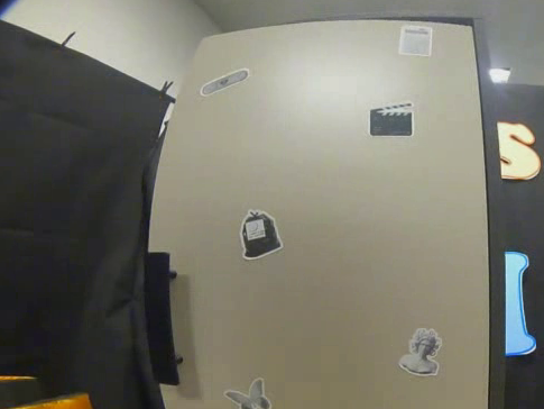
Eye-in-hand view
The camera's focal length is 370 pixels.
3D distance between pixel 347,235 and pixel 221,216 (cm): 13.2
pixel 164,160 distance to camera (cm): 41.4
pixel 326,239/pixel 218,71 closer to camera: pixel 326,239
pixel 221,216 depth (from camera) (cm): 37.1
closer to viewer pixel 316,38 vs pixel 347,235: pixel 347,235
